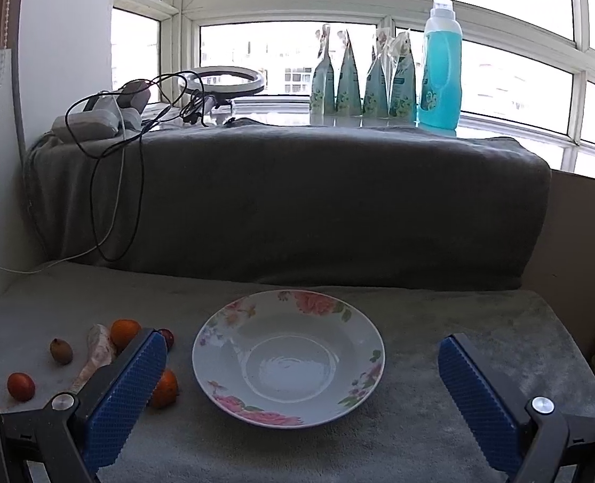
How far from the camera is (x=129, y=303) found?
39.0cm

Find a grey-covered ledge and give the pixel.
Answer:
(287,192)

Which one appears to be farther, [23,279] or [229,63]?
[229,63]

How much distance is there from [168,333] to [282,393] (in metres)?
0.139

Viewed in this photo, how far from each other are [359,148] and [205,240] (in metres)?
0.239

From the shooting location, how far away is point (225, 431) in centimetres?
24.1

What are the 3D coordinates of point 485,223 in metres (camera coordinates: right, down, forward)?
(0.256, -0.025, 0.397)

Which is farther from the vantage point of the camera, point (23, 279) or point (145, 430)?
point (23, 279)

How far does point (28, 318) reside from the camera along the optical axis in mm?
335

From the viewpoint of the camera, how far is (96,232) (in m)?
0.457

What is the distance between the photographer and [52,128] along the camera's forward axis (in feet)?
1.347

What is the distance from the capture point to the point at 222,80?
0.898m

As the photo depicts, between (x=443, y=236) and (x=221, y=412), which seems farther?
(x=443, y=236)

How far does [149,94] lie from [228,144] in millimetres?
254

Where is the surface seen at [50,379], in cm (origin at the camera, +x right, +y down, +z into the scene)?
(-26.8, 15.0, 25.9)

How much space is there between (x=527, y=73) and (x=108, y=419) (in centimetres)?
149.0

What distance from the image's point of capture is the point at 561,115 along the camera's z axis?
990 mm

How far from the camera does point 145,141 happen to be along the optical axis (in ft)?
1.288

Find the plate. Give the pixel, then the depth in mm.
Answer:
[213,330], 319 mm

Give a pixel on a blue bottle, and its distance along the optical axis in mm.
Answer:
(442, 64), 582 mm
